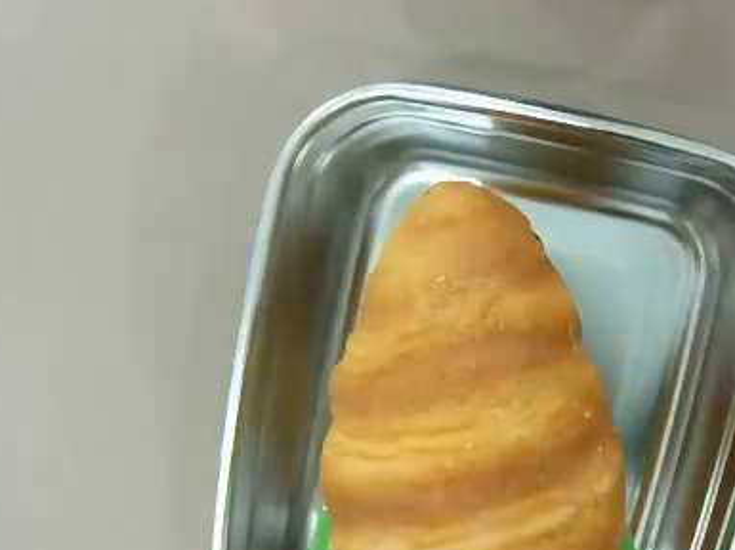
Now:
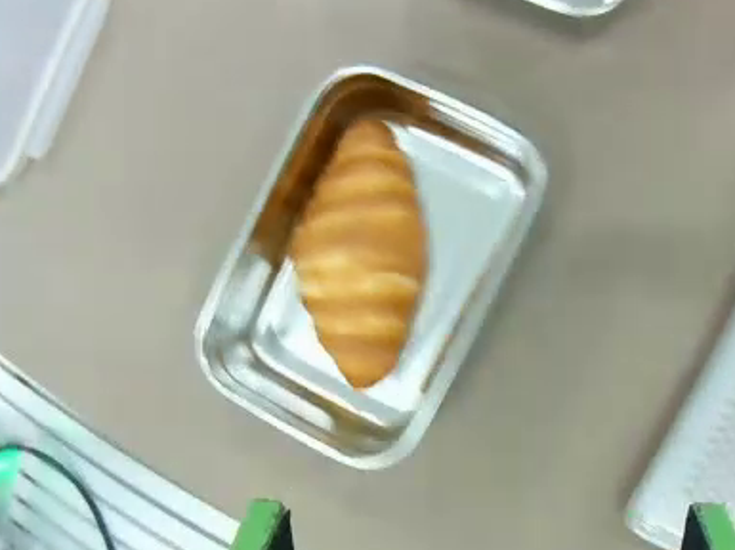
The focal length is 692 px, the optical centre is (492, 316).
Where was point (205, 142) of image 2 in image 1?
[117, 293]
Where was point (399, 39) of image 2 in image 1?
[401, 22]
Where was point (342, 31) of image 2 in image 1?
[292, 36]
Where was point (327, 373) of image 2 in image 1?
out of view
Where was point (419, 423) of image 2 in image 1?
out of view
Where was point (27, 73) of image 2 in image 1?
out of view
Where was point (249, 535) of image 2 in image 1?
on the gripper
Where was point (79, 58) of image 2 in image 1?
out of view
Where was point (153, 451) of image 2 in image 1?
out of view
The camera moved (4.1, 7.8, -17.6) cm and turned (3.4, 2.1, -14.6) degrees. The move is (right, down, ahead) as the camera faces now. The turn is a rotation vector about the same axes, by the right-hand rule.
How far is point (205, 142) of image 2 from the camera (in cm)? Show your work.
In image 1: (117, 293)
Lens distortion: too large to triangulate
Depth ~ 39.3 cm
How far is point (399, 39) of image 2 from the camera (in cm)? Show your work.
In image 1: (401, 22)
Lens distortion: too large to triangulate
Depth ~ 38.2 cm
